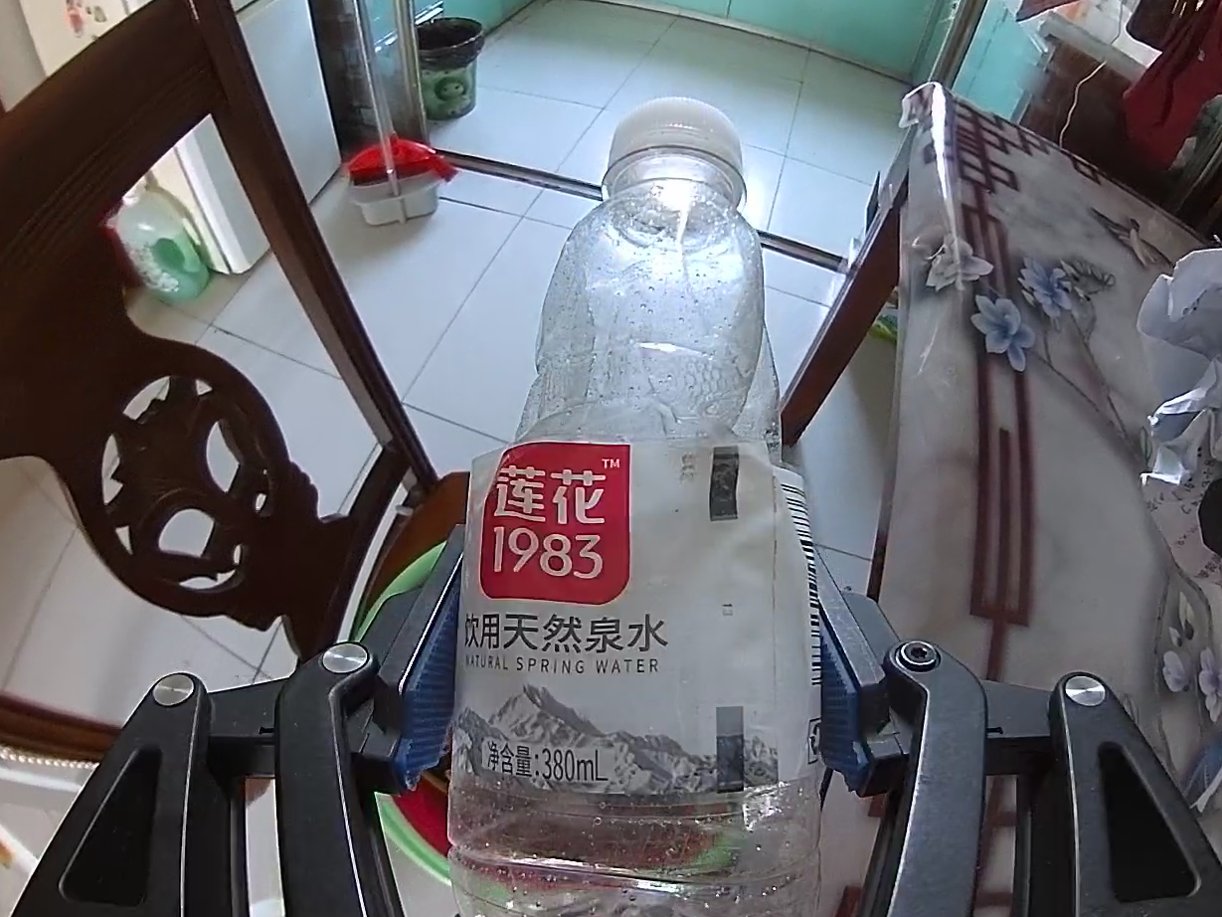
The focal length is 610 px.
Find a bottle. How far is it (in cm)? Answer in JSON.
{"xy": [649, 885], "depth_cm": 6.1}
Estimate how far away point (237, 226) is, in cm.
119.7
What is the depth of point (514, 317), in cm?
128.0
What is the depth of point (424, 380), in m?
1.175
